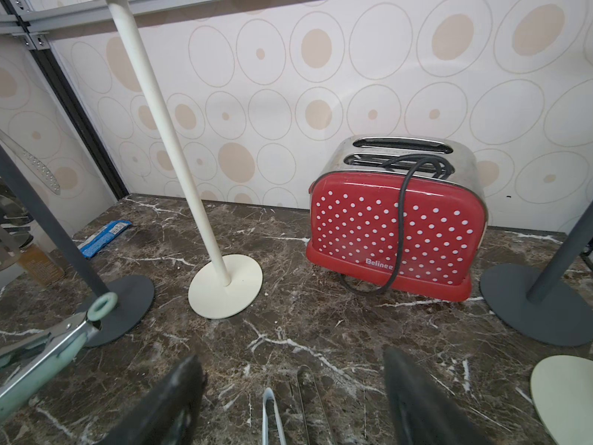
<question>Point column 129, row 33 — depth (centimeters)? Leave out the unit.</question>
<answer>24.1</answer>
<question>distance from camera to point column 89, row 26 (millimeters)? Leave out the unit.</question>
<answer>545</answer>
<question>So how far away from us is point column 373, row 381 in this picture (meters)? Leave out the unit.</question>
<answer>0.332</answer>
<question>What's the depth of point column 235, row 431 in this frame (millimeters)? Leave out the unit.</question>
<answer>303</answer>
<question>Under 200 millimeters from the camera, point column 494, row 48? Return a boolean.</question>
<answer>False</answer>
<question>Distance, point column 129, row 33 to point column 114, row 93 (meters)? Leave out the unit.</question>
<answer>0.510</answer>
